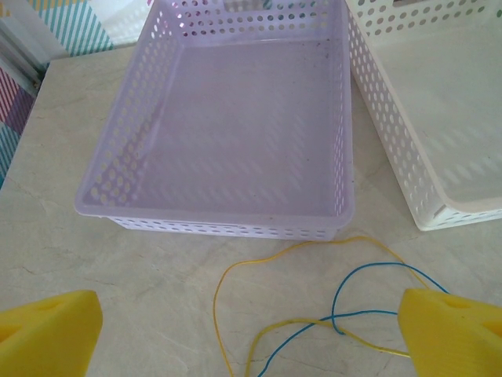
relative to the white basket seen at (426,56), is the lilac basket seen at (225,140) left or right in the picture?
left
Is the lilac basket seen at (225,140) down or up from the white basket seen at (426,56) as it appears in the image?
down
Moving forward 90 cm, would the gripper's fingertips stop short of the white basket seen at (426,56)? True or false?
false
